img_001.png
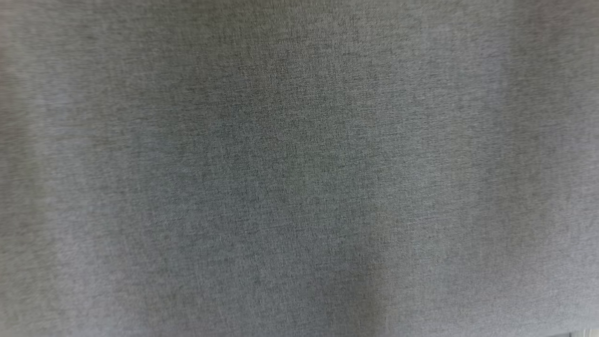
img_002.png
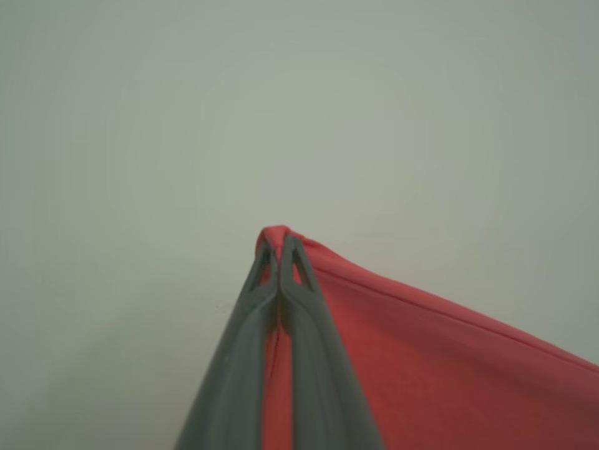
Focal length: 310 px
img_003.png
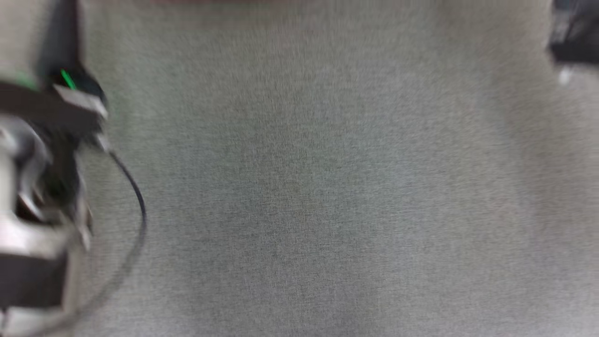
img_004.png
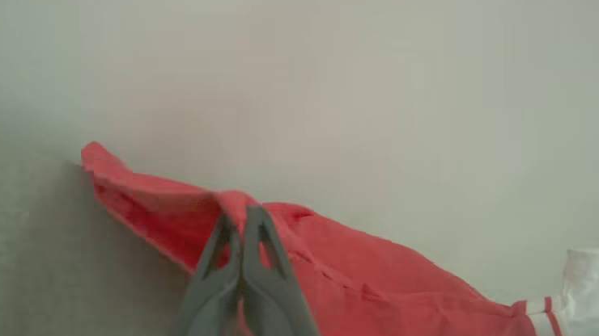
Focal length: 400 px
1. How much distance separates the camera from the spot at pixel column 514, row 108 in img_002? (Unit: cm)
39.7 cm.
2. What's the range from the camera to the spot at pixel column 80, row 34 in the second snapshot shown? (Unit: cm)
25.0 cm.
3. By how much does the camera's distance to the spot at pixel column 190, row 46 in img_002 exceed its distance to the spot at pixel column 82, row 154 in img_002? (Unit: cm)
5.8 cm.
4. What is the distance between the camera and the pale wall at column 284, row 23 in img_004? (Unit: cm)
35.6 cm.
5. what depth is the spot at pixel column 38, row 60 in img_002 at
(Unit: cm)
23.4 cm.
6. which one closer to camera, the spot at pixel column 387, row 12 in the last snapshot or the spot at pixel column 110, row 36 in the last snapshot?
The spot at pixel column 110, row 36 in the last snapshot.
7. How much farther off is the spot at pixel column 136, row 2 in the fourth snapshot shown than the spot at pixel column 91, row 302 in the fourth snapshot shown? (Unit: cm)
13.1 cm.
